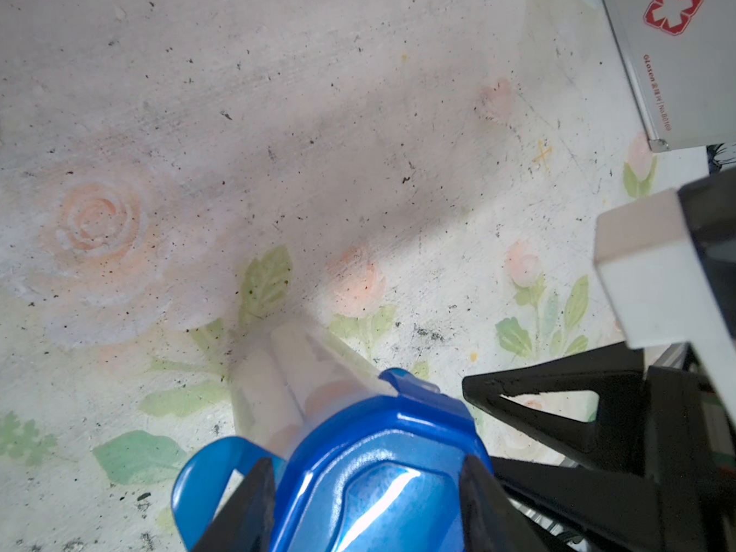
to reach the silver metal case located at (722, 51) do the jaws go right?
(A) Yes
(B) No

A

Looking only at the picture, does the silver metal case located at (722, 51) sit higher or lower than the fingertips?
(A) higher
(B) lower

A

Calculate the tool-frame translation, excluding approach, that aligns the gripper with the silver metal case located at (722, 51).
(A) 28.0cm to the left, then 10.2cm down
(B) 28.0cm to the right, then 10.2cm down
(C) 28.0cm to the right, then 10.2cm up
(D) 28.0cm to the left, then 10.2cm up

C

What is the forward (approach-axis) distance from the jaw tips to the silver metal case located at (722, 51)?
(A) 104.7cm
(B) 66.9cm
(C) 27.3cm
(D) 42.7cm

C

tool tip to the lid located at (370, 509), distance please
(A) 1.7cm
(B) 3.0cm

A

